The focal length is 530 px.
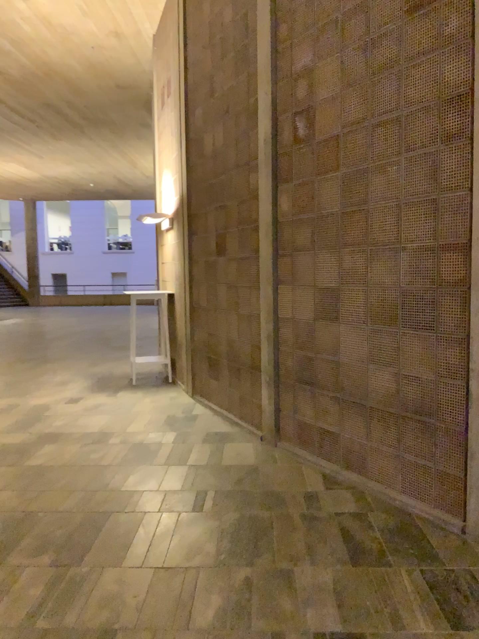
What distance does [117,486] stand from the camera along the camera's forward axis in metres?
3.52

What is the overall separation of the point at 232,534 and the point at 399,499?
1.06 meters

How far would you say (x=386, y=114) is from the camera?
314cm

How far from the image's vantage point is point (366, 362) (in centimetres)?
341

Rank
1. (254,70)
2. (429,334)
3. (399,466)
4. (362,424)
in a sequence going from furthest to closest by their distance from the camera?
(254,70) → (362,424) → (399,466) → (429,334)

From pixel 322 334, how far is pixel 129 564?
1.94 m

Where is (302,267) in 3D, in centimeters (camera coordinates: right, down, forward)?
(47, -33, 391)

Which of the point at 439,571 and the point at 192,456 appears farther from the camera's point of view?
the point at 192,456

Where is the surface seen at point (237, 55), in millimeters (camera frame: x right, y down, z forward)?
(-12, -2159, 4461)

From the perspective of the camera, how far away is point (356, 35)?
331cm

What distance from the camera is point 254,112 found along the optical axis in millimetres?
4398

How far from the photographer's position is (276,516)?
120 inches

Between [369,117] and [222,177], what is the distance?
71.5 inches

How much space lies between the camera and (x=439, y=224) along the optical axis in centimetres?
290

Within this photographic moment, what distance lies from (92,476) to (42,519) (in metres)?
0.64

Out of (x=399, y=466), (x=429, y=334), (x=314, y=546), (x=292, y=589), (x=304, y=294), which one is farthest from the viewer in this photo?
(x=304, y=294)

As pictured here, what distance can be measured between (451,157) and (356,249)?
83 centimetres

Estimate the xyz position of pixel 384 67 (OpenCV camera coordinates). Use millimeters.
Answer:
(861, -1447, 3141)

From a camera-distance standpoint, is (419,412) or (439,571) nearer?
(439,571)

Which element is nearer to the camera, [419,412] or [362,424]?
[419,412]

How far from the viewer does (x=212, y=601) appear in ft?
7.53

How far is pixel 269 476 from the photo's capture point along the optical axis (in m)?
3.65

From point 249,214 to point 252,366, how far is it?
4.27 ft
